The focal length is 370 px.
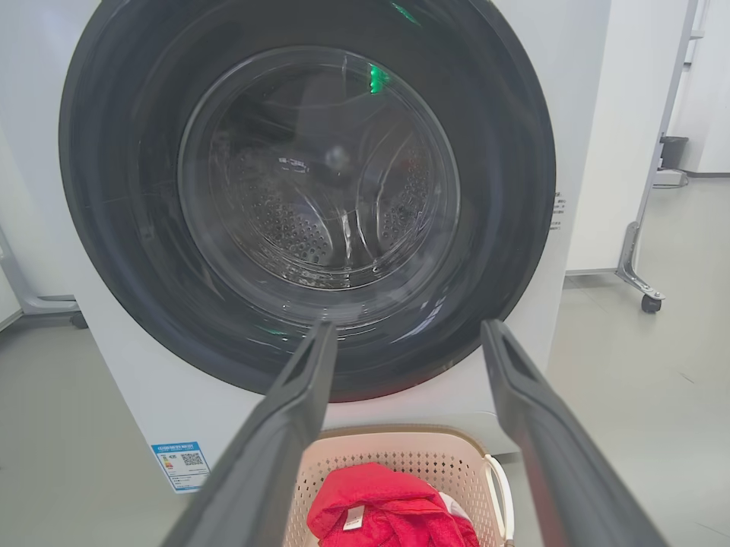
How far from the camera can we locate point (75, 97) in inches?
13.84

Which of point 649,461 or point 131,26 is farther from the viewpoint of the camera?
point 649,461

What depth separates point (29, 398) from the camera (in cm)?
75.1

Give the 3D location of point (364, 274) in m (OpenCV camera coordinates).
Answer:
(0.002, 0.002, 0.490)

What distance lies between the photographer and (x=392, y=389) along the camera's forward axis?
47.7cm

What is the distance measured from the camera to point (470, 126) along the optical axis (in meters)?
0.367

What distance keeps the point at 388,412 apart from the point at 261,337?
0.730 ft

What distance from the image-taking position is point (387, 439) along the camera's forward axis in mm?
527

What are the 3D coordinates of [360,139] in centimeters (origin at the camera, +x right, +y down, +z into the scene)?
(-0.4, -14.9, 41.9)

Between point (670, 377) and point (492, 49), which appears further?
point (670, 377)

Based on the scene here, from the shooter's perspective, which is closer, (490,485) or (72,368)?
(490,485)

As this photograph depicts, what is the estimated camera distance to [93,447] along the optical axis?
65.3 cm

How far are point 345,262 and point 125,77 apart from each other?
28.6 centimetres

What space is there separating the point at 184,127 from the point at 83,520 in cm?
56.9

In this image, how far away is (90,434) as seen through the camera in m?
0.677

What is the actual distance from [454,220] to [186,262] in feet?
1.018

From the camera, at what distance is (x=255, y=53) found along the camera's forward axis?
36.7 cm

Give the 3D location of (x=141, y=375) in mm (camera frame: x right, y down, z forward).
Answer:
(-296, 137, 514)

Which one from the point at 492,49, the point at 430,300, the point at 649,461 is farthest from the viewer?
the point at 649,461

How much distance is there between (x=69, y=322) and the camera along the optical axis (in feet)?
3.328

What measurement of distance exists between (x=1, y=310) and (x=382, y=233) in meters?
1.079

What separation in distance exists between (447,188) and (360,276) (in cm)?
16.0

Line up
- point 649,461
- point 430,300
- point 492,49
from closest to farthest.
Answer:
point 492,49 → point 430,300 → point 649,461
